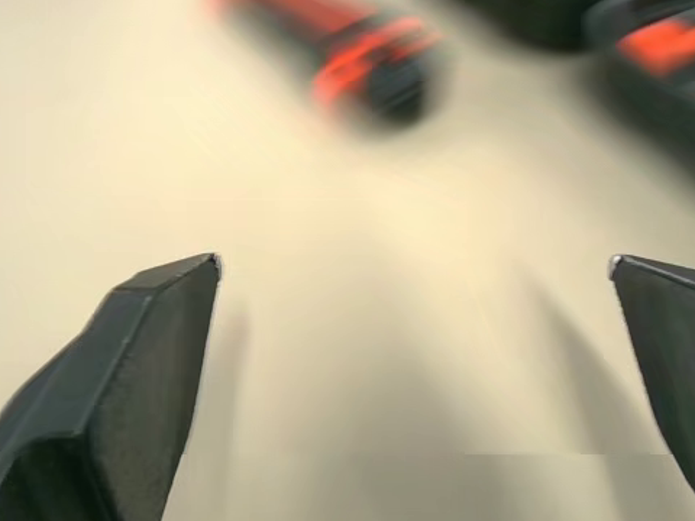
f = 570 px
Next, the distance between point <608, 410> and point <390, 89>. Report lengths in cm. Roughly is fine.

About 12 cm, straight-line.

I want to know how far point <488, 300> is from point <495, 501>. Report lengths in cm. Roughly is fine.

Close to 5 cm.

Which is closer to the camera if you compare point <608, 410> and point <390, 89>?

Point <608, 410> is closest.

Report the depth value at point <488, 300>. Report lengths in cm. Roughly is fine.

I'd say 14 cm.

